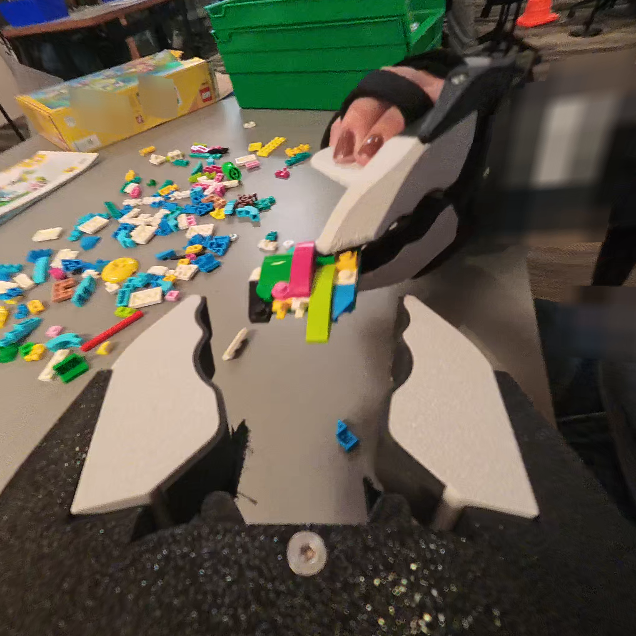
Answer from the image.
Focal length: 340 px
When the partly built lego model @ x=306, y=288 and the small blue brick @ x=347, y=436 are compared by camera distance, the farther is the small blue brick.
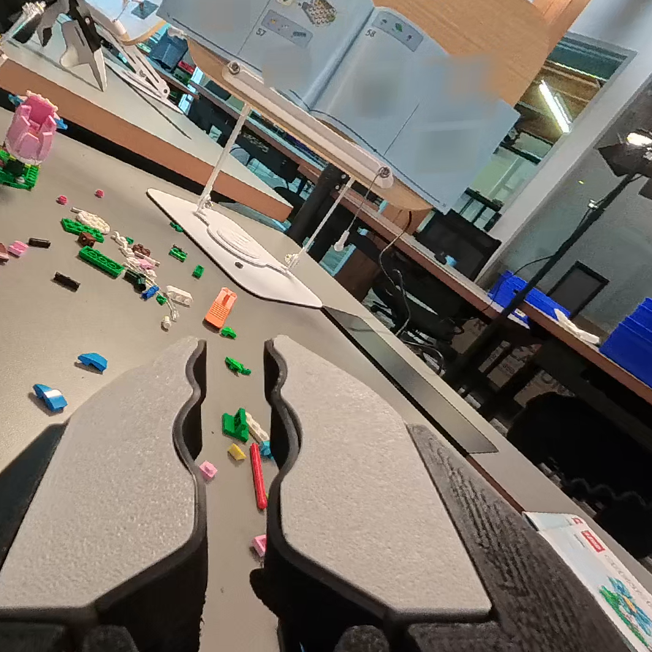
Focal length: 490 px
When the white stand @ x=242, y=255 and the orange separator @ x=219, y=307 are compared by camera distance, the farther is the white stand.
